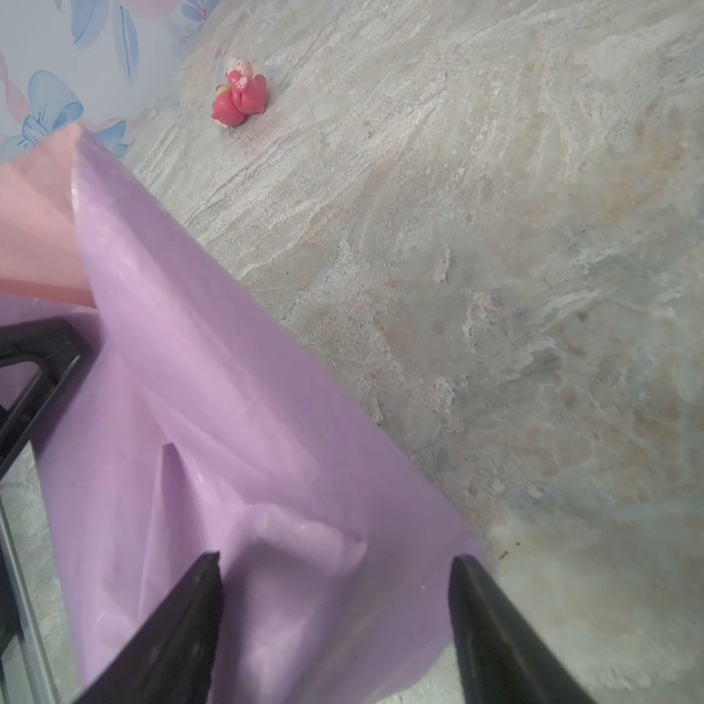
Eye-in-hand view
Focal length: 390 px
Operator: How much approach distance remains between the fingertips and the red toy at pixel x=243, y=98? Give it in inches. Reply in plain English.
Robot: The red toy at pixel x=243, y=98 is 15.0 in ahead.
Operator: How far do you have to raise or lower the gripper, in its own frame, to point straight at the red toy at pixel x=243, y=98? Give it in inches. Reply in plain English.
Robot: Shift 4.7 in up.
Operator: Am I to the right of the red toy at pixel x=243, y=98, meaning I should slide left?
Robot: yep
